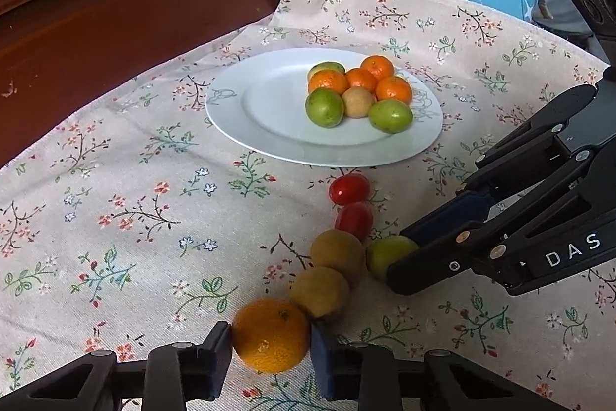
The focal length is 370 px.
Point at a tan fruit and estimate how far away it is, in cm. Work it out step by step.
Pixel: (337, 249)
Endpoints: (313, 240), (365, 265)
Apparent span = √((365 - 313)² + (265 - 240)²) = 58 px
True span ≈ 2.9 cm
Depth = focal length · true span / apparent span = 370 · 2.9 / 58 = 18.5 cm
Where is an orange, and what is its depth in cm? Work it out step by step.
Pixel: (271, 332)
Endpoints: (270, 298), (270, 373)
Apparent span = 373 - 298 = 75 px
True span ≈ 3.1 cm
Depth = focal length · true span / apparent span = 370 · 3.1 / 75 = 15.3 cm
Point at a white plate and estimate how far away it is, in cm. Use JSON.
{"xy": [257, 97], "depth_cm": 31.3}
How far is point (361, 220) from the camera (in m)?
0.21
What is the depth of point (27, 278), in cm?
20.3
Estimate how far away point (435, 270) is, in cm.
15.4
